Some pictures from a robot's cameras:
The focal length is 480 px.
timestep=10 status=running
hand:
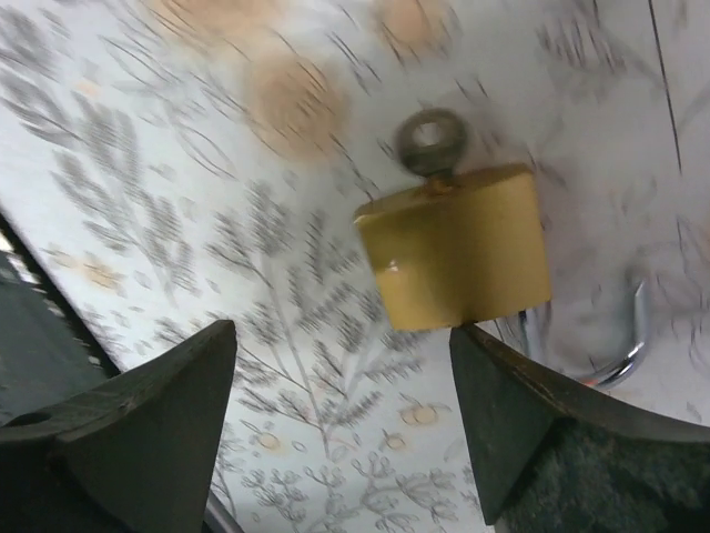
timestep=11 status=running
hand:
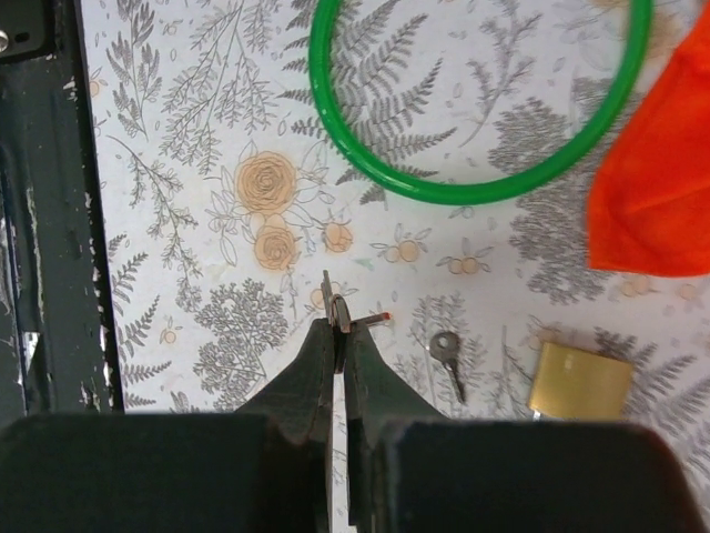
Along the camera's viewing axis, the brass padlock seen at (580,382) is 10.2in out.
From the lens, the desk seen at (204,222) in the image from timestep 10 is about 6.2in away.
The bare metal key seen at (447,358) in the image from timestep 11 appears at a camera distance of 11.2in.
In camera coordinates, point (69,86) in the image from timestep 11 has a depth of 12.5in.
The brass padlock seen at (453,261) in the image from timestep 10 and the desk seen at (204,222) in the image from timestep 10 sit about 3.2in from each other.
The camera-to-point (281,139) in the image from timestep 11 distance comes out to 11.8in.
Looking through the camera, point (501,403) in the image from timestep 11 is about 11.0in away.
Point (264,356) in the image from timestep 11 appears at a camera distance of 11.7in.
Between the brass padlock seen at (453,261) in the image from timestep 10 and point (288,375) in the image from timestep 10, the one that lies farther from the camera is point (288,375) in the image from timestep 10.
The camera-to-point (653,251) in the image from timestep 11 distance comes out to 10.4in.
